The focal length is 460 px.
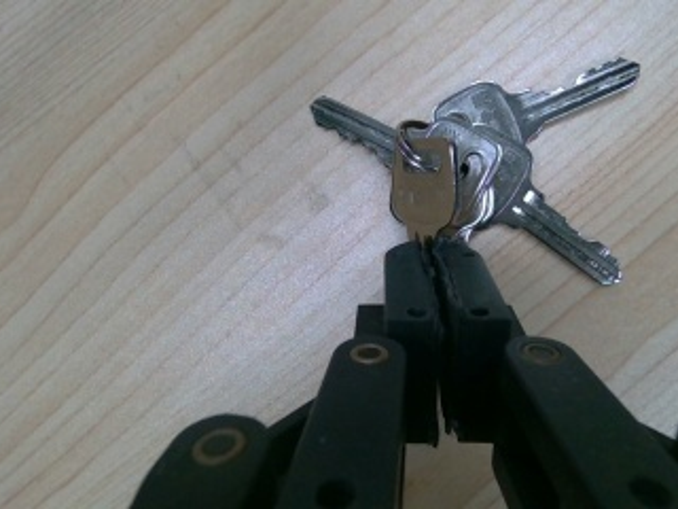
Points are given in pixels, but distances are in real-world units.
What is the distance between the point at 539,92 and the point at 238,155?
0.266ft

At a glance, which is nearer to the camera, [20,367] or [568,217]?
[568,217]

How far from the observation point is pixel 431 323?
76 millimetres

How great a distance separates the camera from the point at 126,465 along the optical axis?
12.8 cm

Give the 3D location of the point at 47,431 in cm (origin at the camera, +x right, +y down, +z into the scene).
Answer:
(-7.9, 4.8, 13.2)

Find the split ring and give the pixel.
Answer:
(418, 149)

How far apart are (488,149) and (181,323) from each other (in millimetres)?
90

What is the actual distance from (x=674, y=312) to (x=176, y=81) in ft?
0.471

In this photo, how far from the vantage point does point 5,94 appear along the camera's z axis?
142mm

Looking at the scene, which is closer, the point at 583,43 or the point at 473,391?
the point at 473,391

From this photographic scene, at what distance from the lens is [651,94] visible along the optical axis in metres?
0.108

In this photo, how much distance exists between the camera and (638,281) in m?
0.106

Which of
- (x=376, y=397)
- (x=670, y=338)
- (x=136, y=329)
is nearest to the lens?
(x=376, y=397)

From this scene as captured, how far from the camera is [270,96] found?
0.127 m

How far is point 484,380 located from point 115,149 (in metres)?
0.116

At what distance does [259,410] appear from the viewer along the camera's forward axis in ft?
0.400

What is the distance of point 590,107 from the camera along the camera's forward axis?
0.111 metres

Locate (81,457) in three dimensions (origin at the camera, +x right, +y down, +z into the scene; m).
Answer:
(-0.069, 0.055, 0.130)
